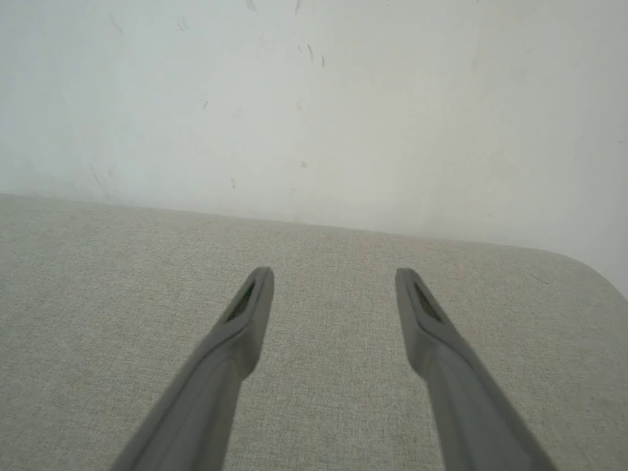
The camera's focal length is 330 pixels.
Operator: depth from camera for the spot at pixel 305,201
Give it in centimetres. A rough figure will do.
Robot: 58cm
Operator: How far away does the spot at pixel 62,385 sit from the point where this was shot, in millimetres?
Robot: 234mm
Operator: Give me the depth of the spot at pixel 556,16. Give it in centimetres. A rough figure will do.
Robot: 37cm
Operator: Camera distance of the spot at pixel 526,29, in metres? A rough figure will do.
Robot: 0.39m
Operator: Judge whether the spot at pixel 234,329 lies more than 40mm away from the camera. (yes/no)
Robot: yes
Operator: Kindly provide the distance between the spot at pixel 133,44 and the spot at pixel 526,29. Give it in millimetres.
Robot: 535mm
